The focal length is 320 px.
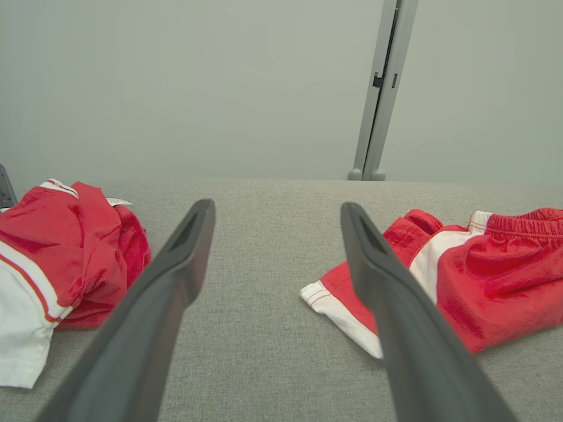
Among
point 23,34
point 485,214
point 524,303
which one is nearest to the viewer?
point 524,303

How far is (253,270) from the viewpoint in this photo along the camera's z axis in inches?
12.47

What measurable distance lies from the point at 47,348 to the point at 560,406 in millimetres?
373

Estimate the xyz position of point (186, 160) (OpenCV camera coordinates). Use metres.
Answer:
(-0.256, -0.136, 0.829)

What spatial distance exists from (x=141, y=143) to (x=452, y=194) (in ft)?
2.328

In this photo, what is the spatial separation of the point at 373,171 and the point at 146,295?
2.916ft

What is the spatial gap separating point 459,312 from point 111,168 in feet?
2.768

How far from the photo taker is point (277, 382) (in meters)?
0.231

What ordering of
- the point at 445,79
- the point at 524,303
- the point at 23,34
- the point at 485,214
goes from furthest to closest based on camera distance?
the point at 445,79
the point at 23,34
the point at 485,214
the point at 524,303

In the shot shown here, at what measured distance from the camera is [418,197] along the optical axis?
485 millimetres

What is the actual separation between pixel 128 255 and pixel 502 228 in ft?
1.207

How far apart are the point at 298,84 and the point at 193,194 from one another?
1.499 ft

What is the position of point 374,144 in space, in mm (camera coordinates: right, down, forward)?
(250, -182, 859)

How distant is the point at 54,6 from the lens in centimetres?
61.5

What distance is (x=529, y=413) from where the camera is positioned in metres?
0.228

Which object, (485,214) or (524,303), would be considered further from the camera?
(485,214)

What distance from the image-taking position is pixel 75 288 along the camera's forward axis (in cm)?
21.9

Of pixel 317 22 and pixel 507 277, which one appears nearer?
pixel 507 277

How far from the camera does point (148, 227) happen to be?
14.58 inches

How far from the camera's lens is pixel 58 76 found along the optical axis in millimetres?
687

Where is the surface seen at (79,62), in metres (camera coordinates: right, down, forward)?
(-0.464, -0.343, 0.678)

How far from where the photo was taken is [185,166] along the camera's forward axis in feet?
2.752

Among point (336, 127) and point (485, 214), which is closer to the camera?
point (485, 214)
